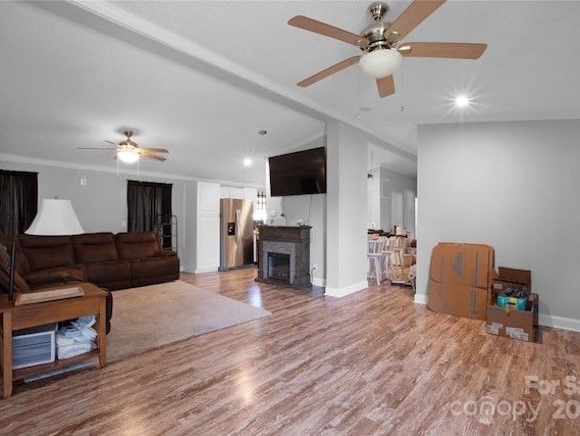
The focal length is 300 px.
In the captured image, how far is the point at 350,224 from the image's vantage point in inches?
192

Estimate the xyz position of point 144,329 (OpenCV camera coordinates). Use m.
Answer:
(-1.59, 1.22, 3.39)

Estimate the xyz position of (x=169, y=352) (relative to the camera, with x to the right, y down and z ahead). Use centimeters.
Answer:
(-109, 123, 282)

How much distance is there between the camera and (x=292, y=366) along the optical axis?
251 cm

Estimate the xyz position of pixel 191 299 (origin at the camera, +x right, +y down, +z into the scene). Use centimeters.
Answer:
(-146, 122, 458)

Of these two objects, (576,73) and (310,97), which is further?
(310,97)

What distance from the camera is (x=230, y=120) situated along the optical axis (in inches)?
192

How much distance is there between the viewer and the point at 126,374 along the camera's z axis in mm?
2443

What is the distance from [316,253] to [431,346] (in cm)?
271

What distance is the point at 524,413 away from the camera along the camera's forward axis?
1.85m

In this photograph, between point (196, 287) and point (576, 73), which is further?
point (196, 287)

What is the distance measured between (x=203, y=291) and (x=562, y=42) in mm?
5193

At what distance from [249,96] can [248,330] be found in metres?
2.99

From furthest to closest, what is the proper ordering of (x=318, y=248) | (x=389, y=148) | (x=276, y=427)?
1. (x=389, y=148)
2. (x=318, y=248)
3. (x=276, y=427)

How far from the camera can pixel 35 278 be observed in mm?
3486

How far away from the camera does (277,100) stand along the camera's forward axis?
383 centimetres

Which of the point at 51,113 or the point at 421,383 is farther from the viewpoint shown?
the point at 51,113

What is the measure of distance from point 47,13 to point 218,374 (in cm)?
314

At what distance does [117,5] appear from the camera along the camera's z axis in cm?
226

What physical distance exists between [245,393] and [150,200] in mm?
6268

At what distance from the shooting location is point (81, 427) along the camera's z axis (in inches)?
71.6

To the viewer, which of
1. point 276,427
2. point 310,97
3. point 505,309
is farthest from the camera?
point 310,97

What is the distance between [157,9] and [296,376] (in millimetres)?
2948
